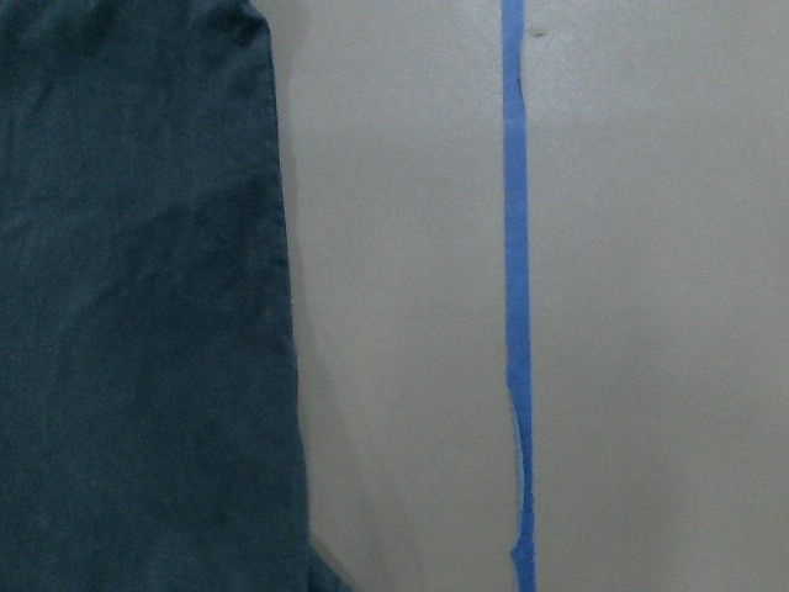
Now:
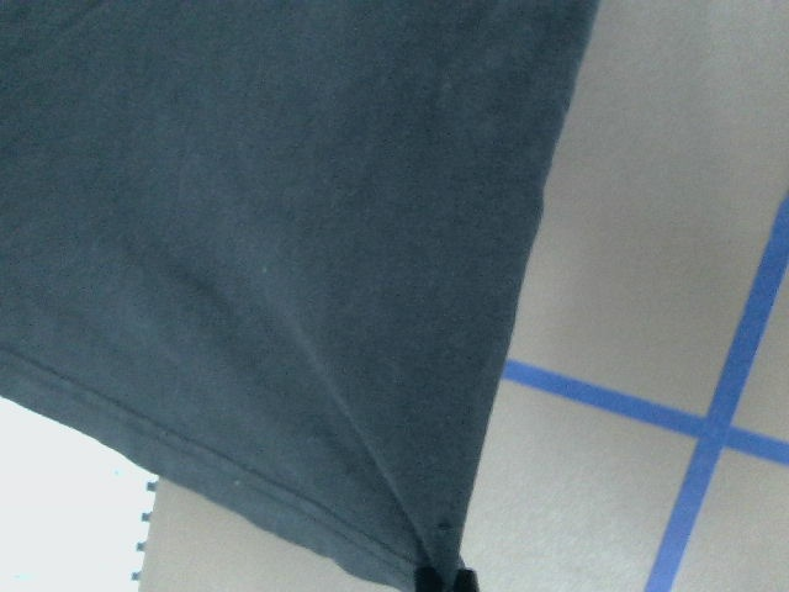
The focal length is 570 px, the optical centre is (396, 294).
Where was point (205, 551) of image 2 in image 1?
out of view
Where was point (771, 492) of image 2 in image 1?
out of view
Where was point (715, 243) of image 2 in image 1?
out of view
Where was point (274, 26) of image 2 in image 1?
out of view
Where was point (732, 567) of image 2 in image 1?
out of view
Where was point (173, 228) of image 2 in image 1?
out of view
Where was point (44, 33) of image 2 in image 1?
out of view
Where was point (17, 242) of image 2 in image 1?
out of view
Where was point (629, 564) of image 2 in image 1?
out of view
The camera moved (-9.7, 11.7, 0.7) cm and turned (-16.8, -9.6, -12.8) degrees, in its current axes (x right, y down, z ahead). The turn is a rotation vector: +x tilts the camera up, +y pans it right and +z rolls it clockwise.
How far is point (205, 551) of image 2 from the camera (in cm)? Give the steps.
Same point in image 1: out of view, so can't triangulate
Depth ≈ 28.8 cm
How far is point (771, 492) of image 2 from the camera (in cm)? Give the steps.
Same point in image 1: out of view, so can't triangulate
Depth ≈ 23.6 cm
